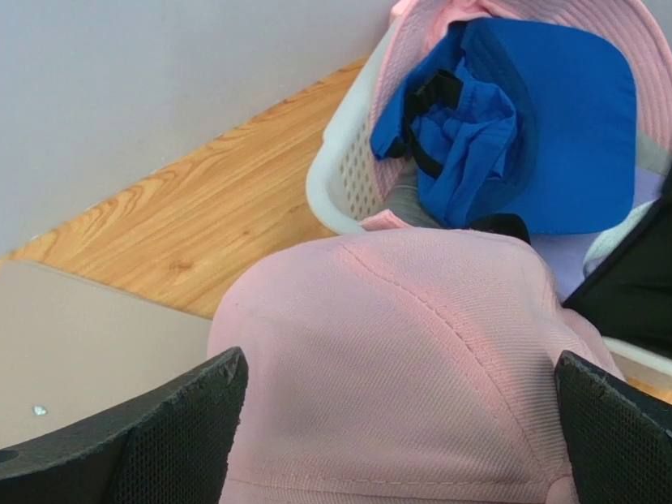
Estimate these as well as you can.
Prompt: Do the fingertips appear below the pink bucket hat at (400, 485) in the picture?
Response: no

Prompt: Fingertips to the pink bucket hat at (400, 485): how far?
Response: 1.3 inches

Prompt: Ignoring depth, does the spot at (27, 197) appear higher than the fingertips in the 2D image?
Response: yes

